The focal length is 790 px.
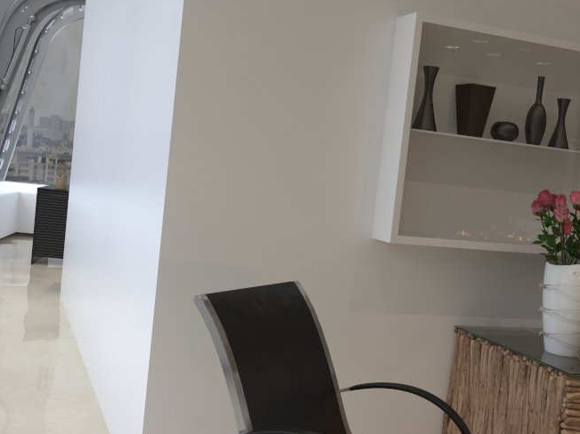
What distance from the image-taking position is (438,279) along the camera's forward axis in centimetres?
346

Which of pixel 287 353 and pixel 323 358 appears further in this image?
pixel 323 358

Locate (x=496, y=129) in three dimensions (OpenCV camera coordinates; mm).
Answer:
(864, -366, 3295)

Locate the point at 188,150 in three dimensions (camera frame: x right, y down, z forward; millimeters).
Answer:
(-389, -254, 3031)

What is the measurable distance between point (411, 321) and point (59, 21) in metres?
8.60

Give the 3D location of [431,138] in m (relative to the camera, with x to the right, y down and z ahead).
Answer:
(0.57, -0.32, 3.19)

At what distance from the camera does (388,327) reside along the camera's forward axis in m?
3.40

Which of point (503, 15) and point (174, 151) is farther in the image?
point (503, 15)

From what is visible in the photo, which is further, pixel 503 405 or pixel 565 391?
pixel 503 405

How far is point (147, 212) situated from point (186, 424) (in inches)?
34.9

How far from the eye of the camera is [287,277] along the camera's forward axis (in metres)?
3.22

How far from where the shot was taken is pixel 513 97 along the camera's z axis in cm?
331

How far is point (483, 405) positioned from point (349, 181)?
108cm

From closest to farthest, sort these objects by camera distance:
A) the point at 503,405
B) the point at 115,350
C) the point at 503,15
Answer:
the point at 503,405 < the point at 503,15 < the point at 115,350

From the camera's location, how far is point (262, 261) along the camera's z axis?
318cm

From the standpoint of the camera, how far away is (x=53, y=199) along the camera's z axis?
8756mm

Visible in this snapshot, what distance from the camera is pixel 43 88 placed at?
11191mm

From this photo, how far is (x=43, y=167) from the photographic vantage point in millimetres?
11587

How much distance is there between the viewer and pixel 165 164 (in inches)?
120

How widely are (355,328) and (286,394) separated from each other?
84 cm

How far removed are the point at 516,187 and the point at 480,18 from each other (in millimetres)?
748

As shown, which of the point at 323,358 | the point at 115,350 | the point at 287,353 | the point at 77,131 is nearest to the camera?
the point at 287,353

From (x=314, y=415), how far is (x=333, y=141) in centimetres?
113
